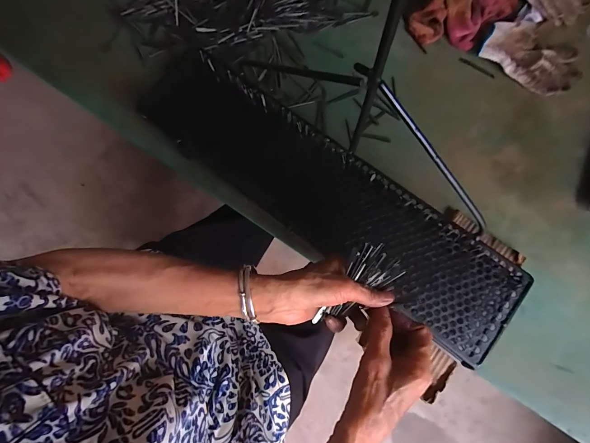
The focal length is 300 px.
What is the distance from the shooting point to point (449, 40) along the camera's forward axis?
1.800 feet

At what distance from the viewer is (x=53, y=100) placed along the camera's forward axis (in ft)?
3.691

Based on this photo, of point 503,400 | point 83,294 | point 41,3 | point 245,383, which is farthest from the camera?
point 503,400

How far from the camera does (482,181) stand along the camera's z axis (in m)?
0.499

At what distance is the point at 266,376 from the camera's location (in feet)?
1.485

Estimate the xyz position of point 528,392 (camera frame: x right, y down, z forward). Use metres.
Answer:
(0.337, 0.247, 0.436)

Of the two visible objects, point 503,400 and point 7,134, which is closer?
point 503,400

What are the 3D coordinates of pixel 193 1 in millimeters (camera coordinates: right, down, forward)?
(-189, -410, 563)

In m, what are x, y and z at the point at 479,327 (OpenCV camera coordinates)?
(0.237, 0.136, 0.388)

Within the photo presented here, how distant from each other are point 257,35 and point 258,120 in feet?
0.690

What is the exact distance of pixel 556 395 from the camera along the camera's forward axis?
43.3 centimetres

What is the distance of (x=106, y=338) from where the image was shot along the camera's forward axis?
0.287m

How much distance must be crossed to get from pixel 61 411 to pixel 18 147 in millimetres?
1407

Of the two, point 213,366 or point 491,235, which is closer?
point 213,366

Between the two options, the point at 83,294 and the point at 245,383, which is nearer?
the point at 83,294

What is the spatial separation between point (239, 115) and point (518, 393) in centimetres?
58.5

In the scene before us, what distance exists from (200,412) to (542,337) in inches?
18.86

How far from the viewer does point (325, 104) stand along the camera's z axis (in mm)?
535

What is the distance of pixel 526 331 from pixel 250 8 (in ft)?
2.319

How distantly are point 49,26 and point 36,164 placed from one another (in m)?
0.560

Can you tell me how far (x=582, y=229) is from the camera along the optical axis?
478 millimetres

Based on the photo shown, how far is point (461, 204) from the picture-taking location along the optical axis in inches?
19.15

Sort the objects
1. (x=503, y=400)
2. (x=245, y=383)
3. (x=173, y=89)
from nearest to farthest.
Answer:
(x=245, y=383) → (x=173, y=89) → (x=503, y=400)
